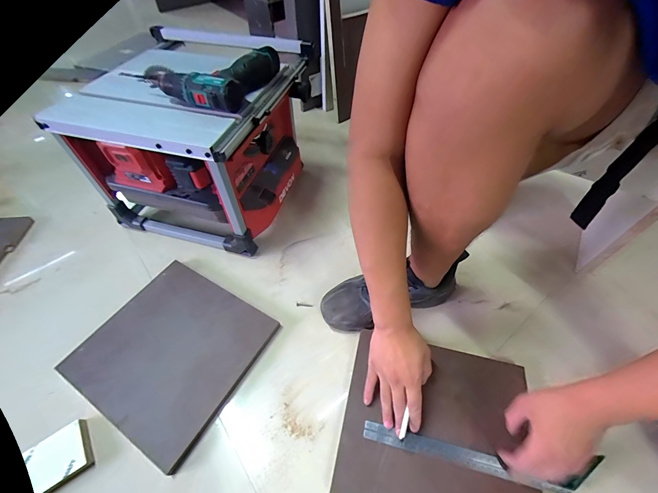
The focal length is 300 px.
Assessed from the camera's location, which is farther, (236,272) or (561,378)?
(236,272)

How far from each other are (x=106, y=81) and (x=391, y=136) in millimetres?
632

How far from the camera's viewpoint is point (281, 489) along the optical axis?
0.452 metres

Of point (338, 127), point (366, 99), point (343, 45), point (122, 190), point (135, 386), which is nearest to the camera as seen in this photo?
point (366, 99)

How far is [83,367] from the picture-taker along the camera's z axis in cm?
54.7

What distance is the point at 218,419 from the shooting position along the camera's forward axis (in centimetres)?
50.3

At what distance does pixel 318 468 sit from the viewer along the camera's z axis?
0.467 m

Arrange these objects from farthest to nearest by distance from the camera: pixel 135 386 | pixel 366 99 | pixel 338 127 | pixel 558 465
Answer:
pixel 338 127 > pixel 135 386 > pixel 558 465 > pixel 366 99

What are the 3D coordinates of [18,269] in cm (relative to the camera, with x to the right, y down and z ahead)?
(-69.1, 5.1, 66.2)

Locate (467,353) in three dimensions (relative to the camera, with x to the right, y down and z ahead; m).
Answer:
(0.264, 0.204, 0.569)

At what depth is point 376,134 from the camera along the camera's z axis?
0.321m

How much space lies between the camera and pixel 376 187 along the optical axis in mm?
355

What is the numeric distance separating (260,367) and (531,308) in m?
0.568

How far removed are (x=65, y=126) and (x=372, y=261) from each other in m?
0.589

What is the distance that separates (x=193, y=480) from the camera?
1.485ft

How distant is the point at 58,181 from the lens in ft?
3.712

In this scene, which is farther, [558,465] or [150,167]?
[150,167]

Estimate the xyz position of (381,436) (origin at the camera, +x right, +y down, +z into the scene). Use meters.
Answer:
(0.084, 0.304, 0.476)

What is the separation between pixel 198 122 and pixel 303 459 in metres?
0.600

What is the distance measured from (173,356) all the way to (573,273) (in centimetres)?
87.8

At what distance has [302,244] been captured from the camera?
739 millimetres

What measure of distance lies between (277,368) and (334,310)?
15.3 centimetres
